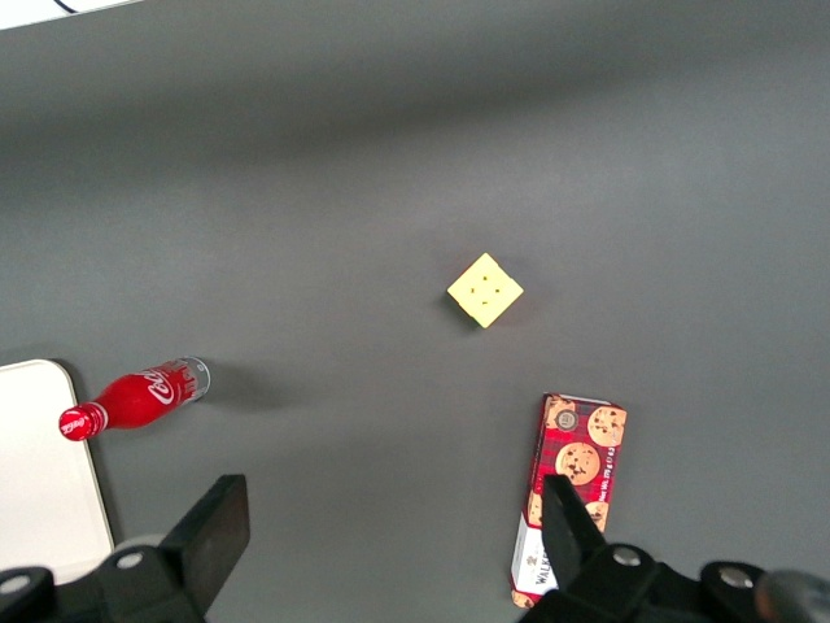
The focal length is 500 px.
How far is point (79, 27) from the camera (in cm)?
55.6
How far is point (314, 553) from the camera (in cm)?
59.3
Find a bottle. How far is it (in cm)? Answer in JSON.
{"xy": [134, 401], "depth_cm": 45.3}
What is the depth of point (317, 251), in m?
0.570
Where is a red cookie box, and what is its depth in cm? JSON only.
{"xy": [580, 428], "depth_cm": 53.8}
